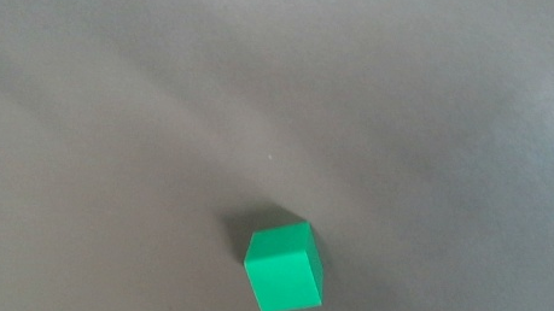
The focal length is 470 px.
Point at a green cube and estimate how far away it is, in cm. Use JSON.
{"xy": [283, 268], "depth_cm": 24.2}
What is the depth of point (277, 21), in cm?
22.9
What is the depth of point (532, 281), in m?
0.262
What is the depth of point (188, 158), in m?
0.263
